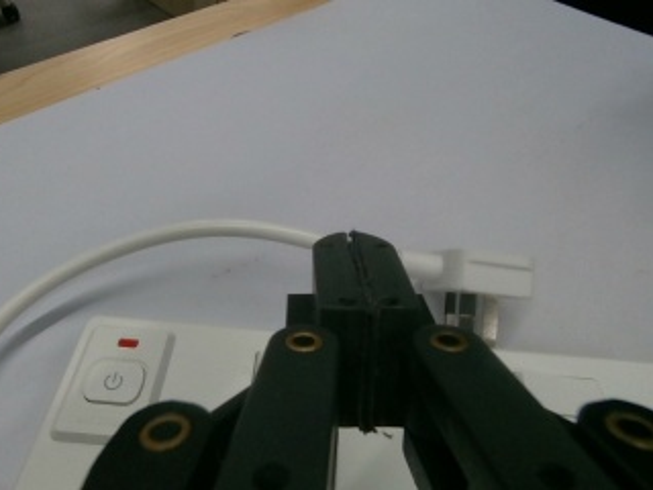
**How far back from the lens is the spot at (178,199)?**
22.6 centimeters.

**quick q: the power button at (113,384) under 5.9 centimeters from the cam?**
No.

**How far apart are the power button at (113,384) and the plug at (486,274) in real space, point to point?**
They're about 13.6 centimeters apart.

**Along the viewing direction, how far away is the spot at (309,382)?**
Roughly 5.3 centimeters.

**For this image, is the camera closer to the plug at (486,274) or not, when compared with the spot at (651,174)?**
Yes.

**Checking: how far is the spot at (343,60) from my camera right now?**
Around 32.8 centimeters.

